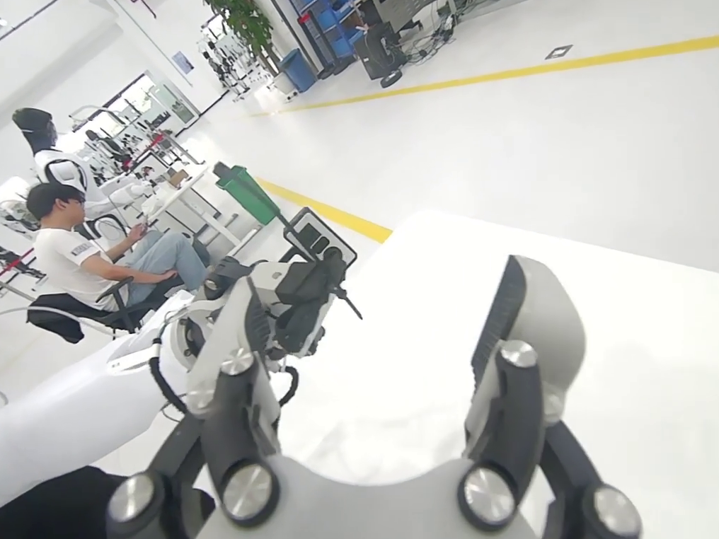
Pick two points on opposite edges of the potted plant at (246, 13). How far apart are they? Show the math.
Physical size ≈ 49.7 cm
Endpoints: (230, 29), (256, 5)
Apparent size = sqrt((256 - 230)^2 + (29 - 5)^2) = 35 px
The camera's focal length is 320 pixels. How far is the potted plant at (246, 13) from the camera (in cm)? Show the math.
Depth = focal length * physical size / apparent size = 320 * 49.7 / 35 = 454.4 cm
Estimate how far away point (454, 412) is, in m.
0.366
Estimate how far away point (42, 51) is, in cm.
453.1
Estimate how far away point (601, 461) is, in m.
0.280
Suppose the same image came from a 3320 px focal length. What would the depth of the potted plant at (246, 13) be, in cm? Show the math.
Depth = focal length * physical size / apparent size = 3320 * 49.7 / 35 = 4714.4 cm
